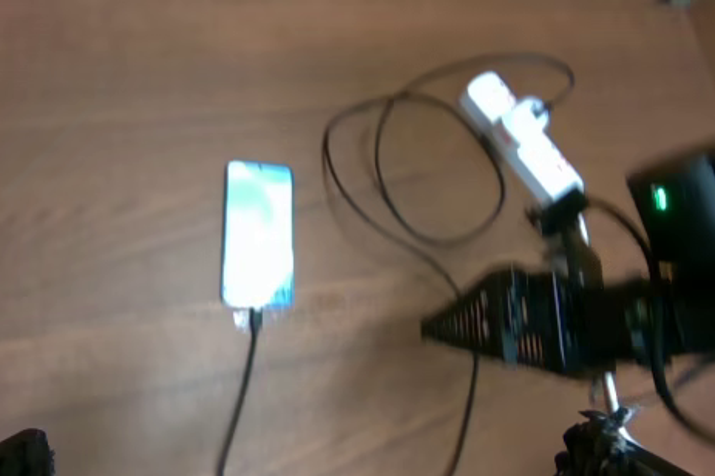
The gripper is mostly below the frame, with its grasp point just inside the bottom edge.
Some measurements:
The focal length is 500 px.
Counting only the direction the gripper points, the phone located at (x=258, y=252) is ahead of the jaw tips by 42.5 cm.
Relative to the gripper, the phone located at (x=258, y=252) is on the left.
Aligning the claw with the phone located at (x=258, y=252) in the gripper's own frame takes 4.0 cm left and 13.9 cm down.
